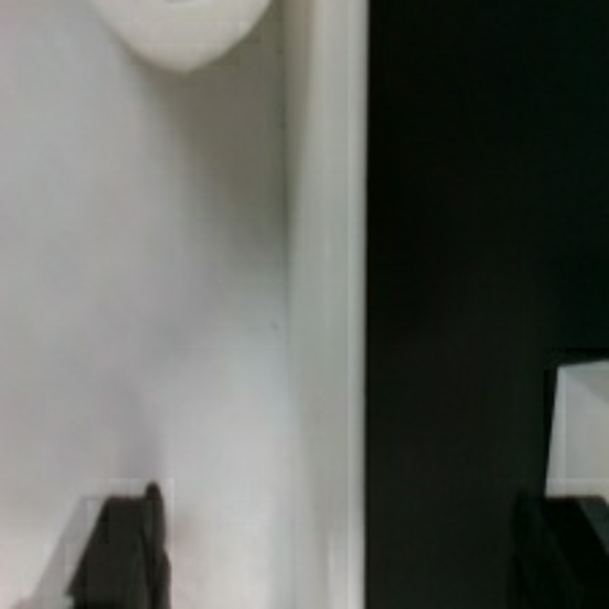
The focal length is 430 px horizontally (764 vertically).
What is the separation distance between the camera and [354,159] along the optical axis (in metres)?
0.087

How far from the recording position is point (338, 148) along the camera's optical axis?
84 mm

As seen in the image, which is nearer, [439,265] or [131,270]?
[131,270]

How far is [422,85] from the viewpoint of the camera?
10.0cm

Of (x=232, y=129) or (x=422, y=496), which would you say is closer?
(x=232, y=129)

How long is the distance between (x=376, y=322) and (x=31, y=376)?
72mm

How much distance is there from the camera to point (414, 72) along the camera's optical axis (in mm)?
99

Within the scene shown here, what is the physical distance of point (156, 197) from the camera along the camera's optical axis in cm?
8.3

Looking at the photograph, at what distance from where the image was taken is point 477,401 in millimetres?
117

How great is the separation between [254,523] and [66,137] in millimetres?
58

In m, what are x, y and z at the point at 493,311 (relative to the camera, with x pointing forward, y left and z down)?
(0.115, -0.049, 0.002)

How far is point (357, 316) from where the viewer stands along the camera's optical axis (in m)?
0.094

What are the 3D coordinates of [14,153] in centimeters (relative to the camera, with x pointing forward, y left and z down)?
(7.5, 5.1, -1.4)

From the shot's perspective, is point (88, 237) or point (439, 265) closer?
point (88, 237)

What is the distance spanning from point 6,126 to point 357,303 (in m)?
0.068

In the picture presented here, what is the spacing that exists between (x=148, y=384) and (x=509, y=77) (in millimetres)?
94

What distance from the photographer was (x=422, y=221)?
10.4 centimetres

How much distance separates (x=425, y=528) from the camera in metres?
0.117

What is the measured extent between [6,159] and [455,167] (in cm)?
9.4

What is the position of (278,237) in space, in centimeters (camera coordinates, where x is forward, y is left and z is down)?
(9.1, 0.6, -0.7)
